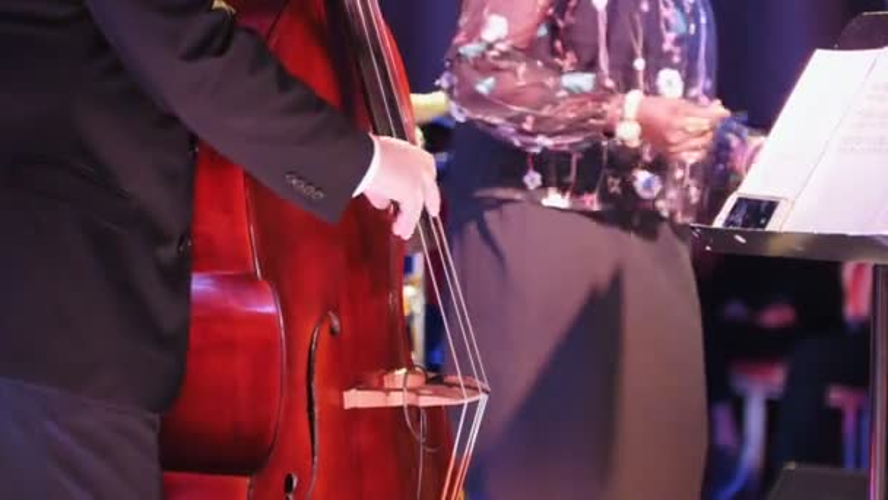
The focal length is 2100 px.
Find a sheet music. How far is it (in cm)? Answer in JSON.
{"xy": [808, 122], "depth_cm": 272.1}
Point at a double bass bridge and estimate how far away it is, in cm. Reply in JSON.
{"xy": [414, 391], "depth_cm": 278.2}
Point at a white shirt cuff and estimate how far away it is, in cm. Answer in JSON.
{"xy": [370, 170], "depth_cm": 239.8}
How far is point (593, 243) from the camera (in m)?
3.18
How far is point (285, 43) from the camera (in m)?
2.68
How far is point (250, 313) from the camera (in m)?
2.58
